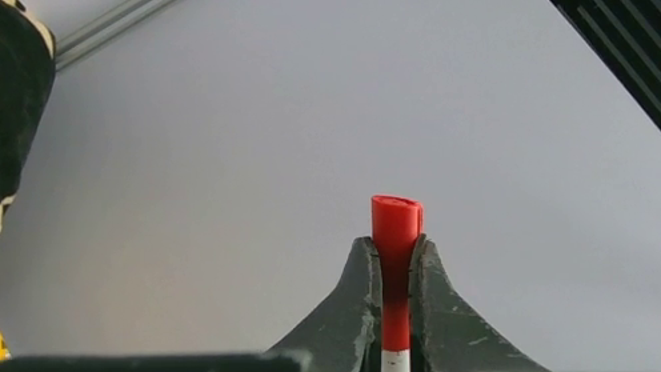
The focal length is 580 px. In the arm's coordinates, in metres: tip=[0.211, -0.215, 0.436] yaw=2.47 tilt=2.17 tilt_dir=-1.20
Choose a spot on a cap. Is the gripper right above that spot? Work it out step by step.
Cap: at (396, 227)
Spot straight below the gripper: (398, 253)
Gap right in the image ≈ -0.005 m
Gap up in the image ≈ -0.007 m, ignoring height (the point only appears above the landing spot because of the viewpoint)
Image right, in the arm's axes = (cos(yaw), sin(yaw)) = (cos(2.47), sin(2.47)) = (-0.783, 0.622)
Image up, in the arm's axes = (-sin(yaw), cos(yaw)) = (-0.622, -0.783)
Move = gap right × image right + gap up × image up = -0.005 × (-0.783, 0.622) + (-0.007) × (-0.622, -0.783) = (0.008, 0.002) m
New position = tip + move = (0.211, -0.215) + (0.008, 0.002) = (0.219, -0.213) m
Distance to move = √(0.008² + 0.002²) = 0.008 m
Lined up (within 0.02 m)? 0.008 < 0.02, so yes
